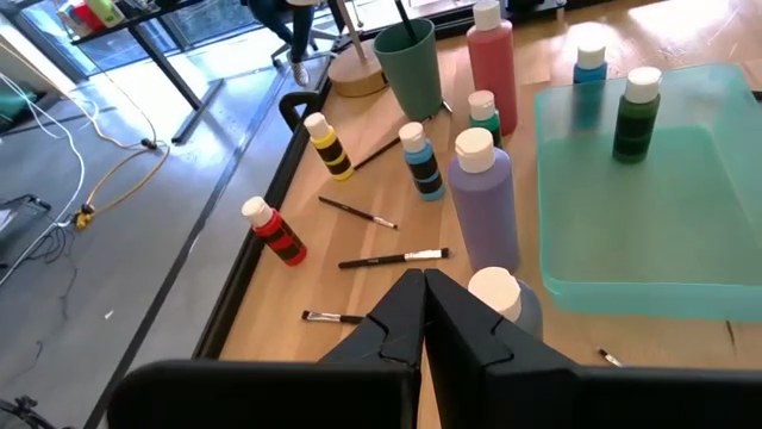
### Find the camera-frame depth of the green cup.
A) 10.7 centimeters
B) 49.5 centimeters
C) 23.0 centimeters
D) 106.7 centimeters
B

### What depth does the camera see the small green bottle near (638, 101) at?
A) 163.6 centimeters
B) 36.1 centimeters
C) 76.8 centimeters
B

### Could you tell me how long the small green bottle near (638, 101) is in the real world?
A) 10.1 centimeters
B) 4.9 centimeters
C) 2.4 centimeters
A

